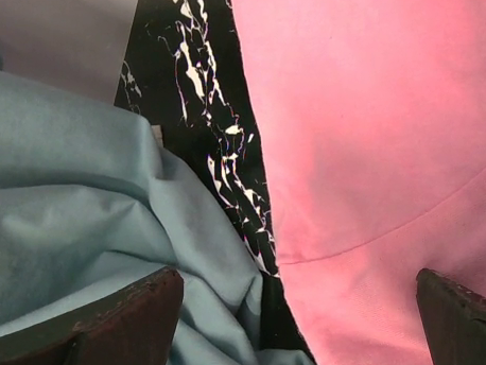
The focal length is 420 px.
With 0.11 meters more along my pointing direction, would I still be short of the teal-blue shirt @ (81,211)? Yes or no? No.
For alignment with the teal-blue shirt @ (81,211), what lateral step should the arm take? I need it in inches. It's 5 inches to the left.
